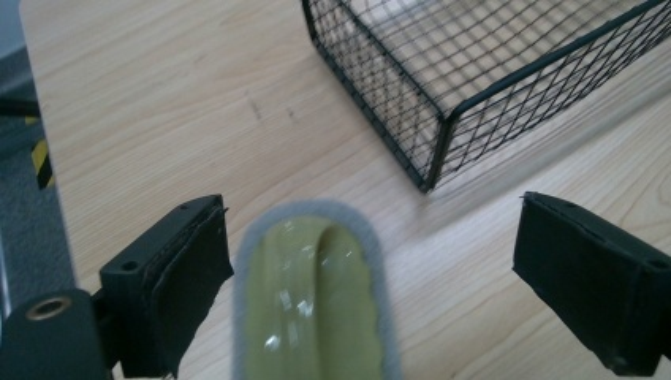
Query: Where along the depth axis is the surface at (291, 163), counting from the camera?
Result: 22.4 centimetres
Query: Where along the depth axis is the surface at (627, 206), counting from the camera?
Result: 18.3 centimetres
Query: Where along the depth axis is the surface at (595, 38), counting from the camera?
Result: 13.1 centimetres
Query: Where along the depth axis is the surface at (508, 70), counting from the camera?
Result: 22.8 centimetres
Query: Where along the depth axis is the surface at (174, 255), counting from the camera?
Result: 7.0 centimetres
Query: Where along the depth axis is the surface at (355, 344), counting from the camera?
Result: 16.9 centimetres
